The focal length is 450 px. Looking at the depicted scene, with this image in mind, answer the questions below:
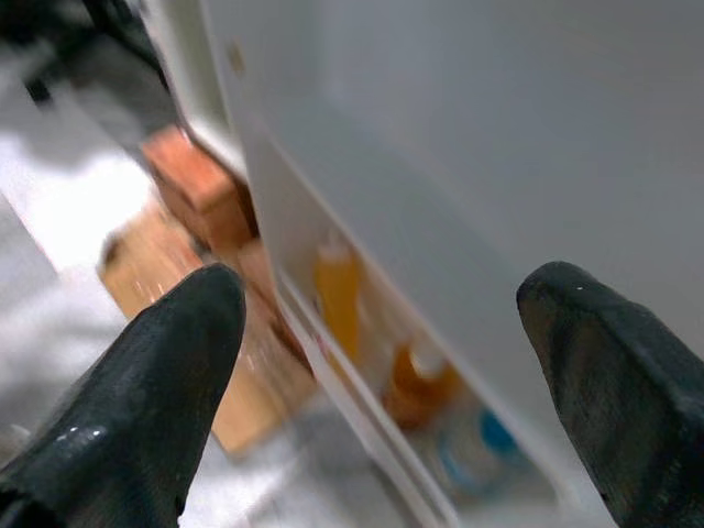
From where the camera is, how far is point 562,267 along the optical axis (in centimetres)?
9.3

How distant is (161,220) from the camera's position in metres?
1.03

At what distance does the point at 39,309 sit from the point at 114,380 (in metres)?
1.05

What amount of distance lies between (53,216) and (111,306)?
30.6 cm

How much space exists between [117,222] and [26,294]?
9.12 inches

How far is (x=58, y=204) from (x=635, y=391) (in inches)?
48.83

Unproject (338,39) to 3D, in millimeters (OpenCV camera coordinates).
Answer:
(-9, -151, 306)

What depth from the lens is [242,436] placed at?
0.76 meters

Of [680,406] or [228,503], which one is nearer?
[680,406]

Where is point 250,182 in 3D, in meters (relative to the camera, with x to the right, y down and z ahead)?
(-0.093, -0.069, 0.406)

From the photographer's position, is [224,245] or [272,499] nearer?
[272,499]

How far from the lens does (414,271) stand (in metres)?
0.27

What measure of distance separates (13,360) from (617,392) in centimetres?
106.5

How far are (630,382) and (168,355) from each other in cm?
6.9

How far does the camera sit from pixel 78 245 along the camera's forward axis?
0.99m

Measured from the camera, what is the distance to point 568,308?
82mm

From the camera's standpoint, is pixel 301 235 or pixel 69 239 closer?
pixel 301 235

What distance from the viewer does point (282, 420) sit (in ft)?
2.62

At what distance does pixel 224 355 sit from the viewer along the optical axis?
0.09 meters

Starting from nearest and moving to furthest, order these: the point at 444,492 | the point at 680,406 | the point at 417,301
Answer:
the point at 680,406 < the point at 417,301 < the point at 444,492

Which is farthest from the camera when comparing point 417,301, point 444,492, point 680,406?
point 444,492

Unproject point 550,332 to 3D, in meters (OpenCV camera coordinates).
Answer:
(0.040, 0.015, 0.089)

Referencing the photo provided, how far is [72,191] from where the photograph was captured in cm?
107.1
